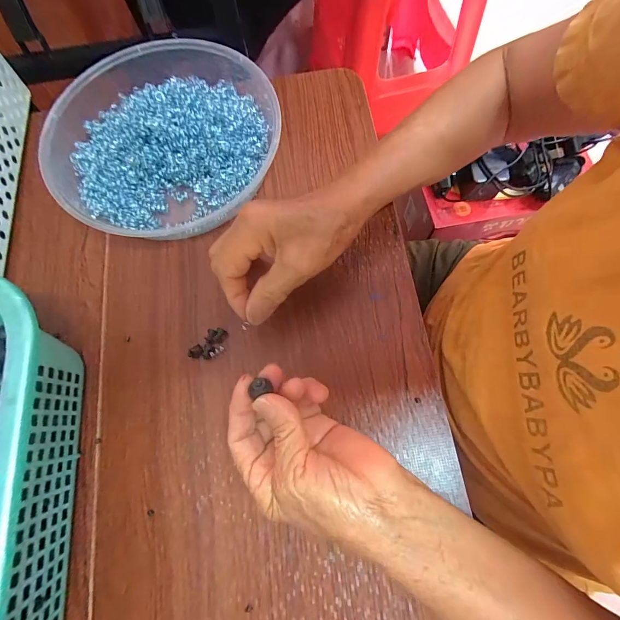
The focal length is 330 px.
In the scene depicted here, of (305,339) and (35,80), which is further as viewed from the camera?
(35,80)

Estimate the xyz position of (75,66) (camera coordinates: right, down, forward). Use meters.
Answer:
(-0.326, -0.339, 0.457)

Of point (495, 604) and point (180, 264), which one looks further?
point (180, 264)

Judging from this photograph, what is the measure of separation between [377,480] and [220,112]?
331 millimetres

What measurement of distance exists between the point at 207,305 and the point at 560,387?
270 millimetres

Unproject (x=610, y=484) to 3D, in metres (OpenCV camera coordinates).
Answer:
(0.154, 0.089, 0.168)

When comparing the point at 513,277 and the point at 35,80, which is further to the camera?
the point at 35,80

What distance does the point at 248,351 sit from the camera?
28.8cm

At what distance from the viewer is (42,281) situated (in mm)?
313

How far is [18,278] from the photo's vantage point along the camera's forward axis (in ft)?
1.034

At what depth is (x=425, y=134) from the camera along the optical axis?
25.2cm

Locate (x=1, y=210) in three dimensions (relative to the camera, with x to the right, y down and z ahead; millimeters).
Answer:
(-297, -96, 317)

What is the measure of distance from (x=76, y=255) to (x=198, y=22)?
72.1cm

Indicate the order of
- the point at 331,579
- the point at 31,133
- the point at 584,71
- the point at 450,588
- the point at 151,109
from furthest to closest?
the point at 31,133
the point at 151,109
the point at 331,579
the point at 584,71
the point at 450,588

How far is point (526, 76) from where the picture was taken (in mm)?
253

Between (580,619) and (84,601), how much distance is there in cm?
31.8

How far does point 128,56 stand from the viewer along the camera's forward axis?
0.345 metres

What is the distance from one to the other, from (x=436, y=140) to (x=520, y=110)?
76 millimetres

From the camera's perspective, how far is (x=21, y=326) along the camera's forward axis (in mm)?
196

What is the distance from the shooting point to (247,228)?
208 millimetres

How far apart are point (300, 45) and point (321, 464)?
1553mm

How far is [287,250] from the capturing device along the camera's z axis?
0.705ft

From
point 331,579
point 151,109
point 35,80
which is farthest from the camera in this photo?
point 35,80
